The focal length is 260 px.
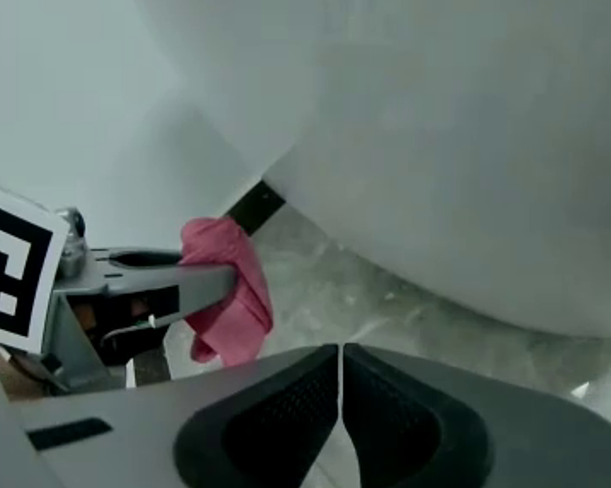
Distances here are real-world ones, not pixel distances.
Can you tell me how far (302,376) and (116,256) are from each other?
0.536 ft

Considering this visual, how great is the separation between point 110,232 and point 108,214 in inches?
1.59

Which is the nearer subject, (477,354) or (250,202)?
(477,354)

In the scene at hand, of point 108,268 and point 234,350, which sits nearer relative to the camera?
point 108,268

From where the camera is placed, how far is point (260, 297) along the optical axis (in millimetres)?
226

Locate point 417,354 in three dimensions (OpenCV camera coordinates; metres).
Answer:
(0.143, 0.148, 0.306)

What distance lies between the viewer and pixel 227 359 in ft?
0.684

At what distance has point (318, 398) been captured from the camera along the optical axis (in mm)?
92

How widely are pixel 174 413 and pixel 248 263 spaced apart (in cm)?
16.6

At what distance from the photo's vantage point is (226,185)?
57.0 centimetres

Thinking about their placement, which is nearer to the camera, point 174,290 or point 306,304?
point 174,290

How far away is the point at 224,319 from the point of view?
0.209 metres

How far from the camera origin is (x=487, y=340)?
0.265 m

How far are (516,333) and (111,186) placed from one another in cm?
70.9

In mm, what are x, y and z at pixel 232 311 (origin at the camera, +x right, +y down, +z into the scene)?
(-61, 56, 213)

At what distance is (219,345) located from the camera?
20.6 centimetres

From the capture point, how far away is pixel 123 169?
0.453 m
